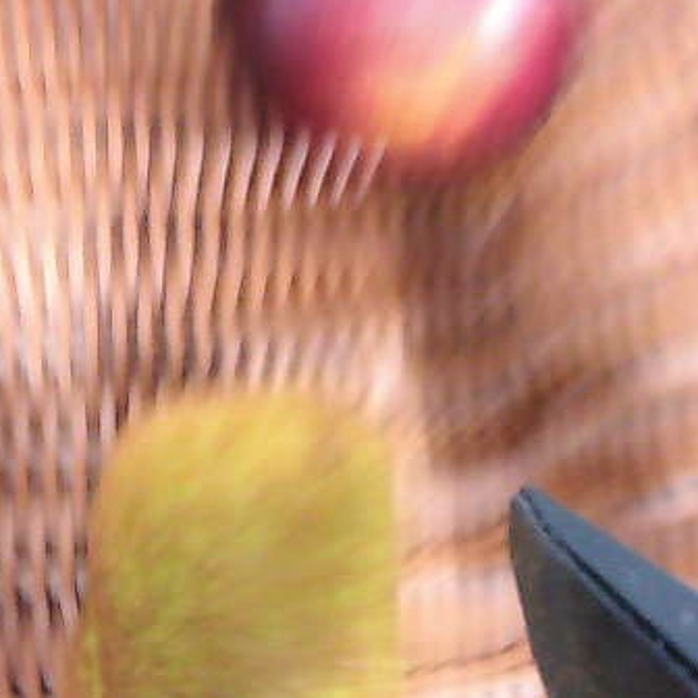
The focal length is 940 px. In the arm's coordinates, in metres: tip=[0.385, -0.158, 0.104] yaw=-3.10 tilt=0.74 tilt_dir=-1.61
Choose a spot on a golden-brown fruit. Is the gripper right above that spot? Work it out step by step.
Golden-brown fruit: pixel (239, 593)
Where the gripper would land: (250, 535)
Gap right in the image ≈ -0.001 m
Gap up in the image ≈ -0.008 m
Image right, in the arm's axes = (cos(yaw), sin(yaw)) = (cos(-3.10), sin(-3.10)) = (-0.999, -0.042)
Image up, in the arm's axes = (-sin(yaw), cos(yaw)) = (0.042, -0.999)
Move = gap right × image right + gap up × image up = -0.001 × (-0.999, -0.042) + (-0.008) × (0.042, -0.999) = (0.001, 0.008) m
Target = tip + move = (0.385, -0.158) + (0.001, 0.008) = (0.386, -0.150) m
Distance to move = √(0.001² + 0.008²) = 0.008 m
Lined up (within 0.02 m)? 0.008 < 0.02, so yes
